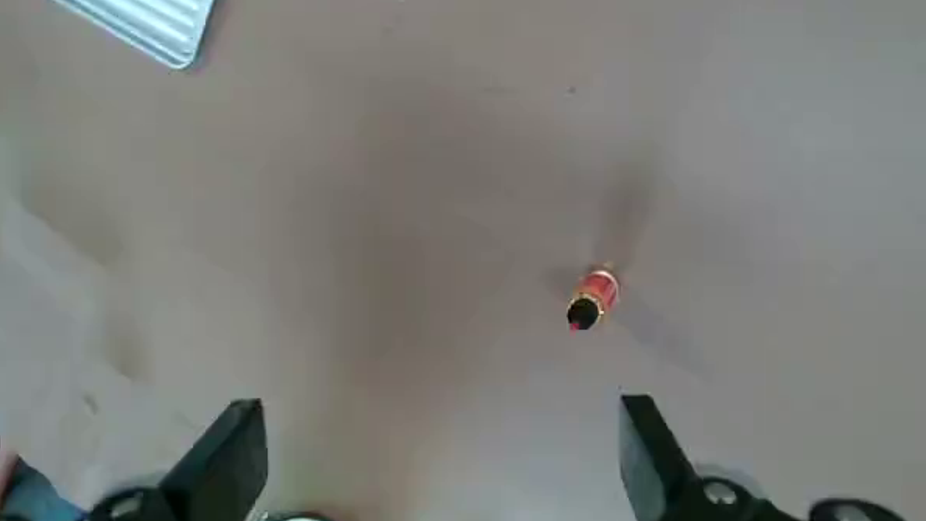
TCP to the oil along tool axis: 317 mm
